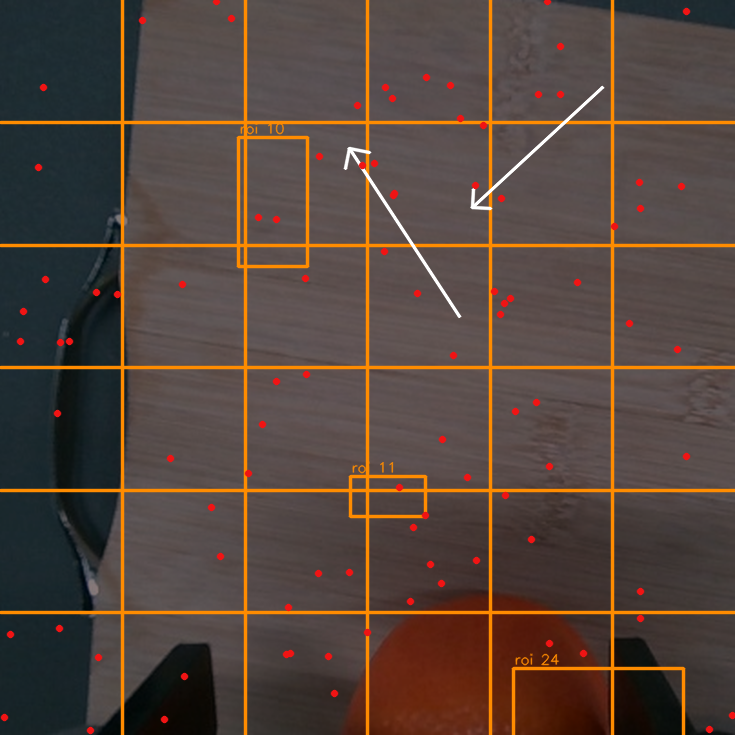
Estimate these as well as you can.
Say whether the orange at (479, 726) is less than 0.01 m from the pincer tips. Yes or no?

No.

